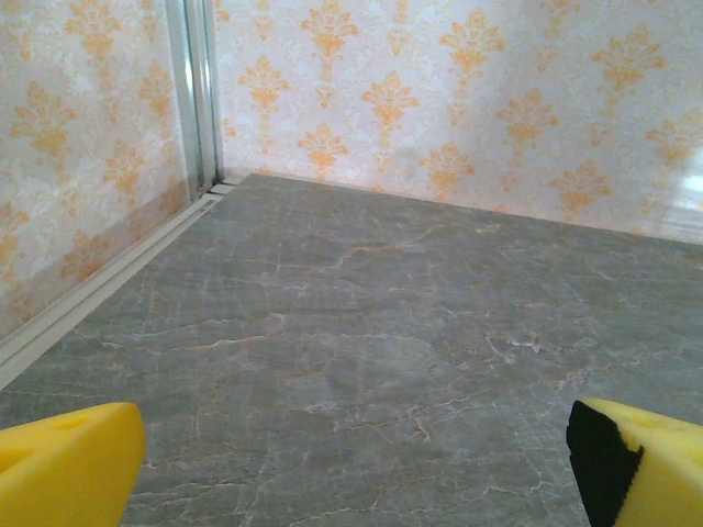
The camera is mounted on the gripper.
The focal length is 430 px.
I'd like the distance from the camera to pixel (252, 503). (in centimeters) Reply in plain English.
Relative to the camera, pixel (252, 503) sits at a depth of 19.2 cm.

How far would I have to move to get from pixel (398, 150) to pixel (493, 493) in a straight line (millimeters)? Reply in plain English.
The 3D distance between pixel (398, 150) and pixel (493, 493) comes to 366 mm.

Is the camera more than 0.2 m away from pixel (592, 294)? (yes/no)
Yes.

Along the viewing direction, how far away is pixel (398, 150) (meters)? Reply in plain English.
The depth of pixel (398, 150) is 0.483 m.

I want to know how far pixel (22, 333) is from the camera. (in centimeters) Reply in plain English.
Pixel (22, 333) lies at roughly 28.3 cm from the camera.

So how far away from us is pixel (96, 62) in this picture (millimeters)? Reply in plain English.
From where the picture was taken, pixel (96, 62) is about 361 mm away.

